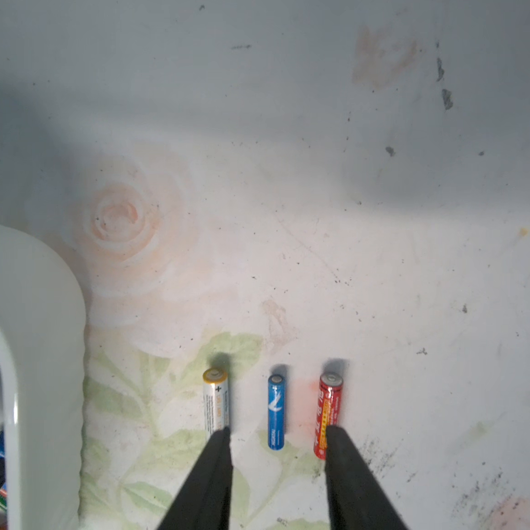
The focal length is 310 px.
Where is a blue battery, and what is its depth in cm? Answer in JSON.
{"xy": [277, 382], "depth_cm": 18.0}
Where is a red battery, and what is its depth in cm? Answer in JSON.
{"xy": [332, 382], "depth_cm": 17.8}
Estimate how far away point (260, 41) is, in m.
0.145
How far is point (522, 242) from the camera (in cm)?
16.4
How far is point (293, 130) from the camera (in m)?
0.154
